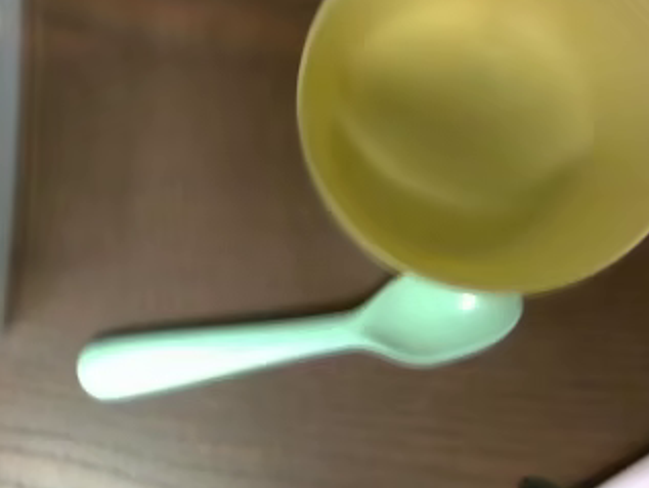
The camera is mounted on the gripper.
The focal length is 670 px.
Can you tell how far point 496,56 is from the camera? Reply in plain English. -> The distance from the camera to point 496,56 is 0.262 m.
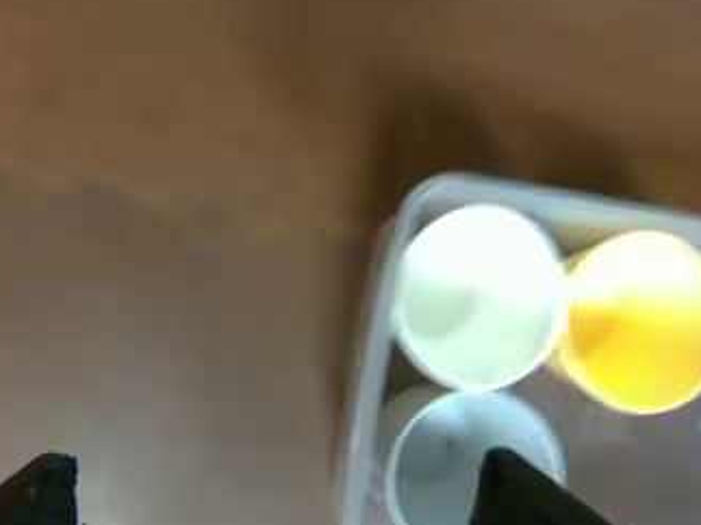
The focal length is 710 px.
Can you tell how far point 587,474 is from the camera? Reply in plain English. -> The distance from the camera to point 587,474 is 0.420 m.
